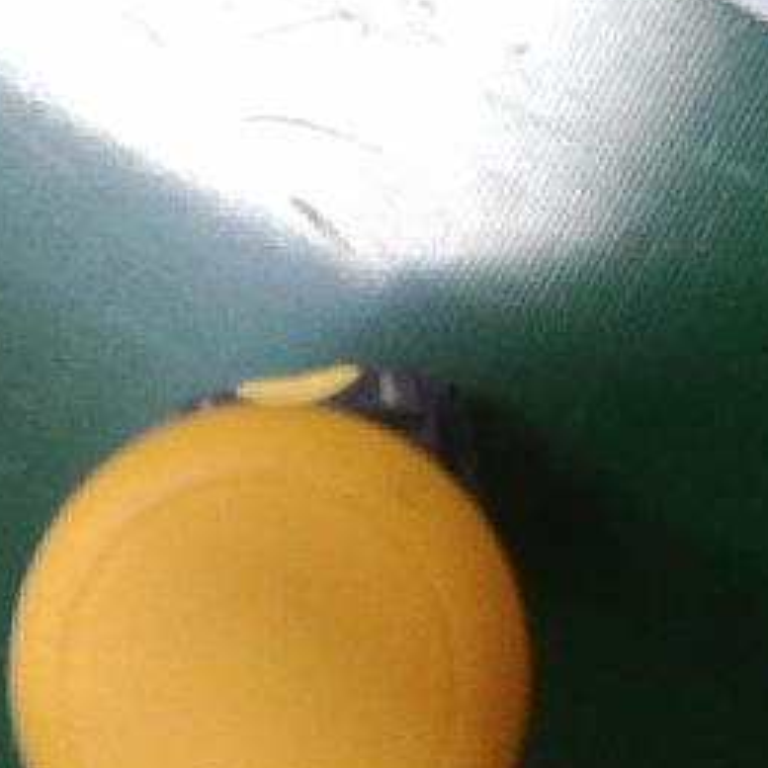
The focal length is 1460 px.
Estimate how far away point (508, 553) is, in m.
0.18
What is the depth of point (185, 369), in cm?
18.0
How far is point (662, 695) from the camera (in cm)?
17.7
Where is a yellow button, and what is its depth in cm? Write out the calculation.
Position in the image: (268, 653)
Edge pixels: (10, 677), (529, 677)
Apparent size = 529 - 10 = 519 px
Actual size: about 3.5 cm
Depth = focal length * actual size / apparent size = 1460 * 3.5 / 519 = 9.8 cm
